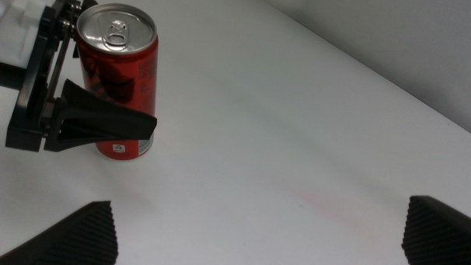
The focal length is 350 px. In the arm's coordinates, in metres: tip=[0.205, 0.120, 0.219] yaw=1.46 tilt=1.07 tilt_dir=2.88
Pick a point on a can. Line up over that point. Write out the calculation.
Can: at (116, 35)
Where the gripper would land: below the picture
Gap right in the picture ≈ -0.084 m
Gap up in the picture ≈ 0.150 m
Picture right, in the arm's axes = (cos(yaw), sin(yaw)) = (cos(1.46), sin(1.46)) = (0.111, 0.994)
Picture up, in the arm's axes = (-sin(yaw), cos(yaw)) = (-0.994, 0.111)
Move = gap right × picture right + gap up × picture up = -0.084 × (0.111, 0.994) + 0.150 × (-0.994, 0.111) = (-0.158, -0.067) m
Goal = tip + move = (0.205, 0.120) + (-0.158, -0.067) = (0.047, 0.053) m
Length of the move = √((-0.158)² + (-0.067)²) = 0.172 m
Already lined up (within 0.02 m)? 0.172 ≥ 0.02, so no
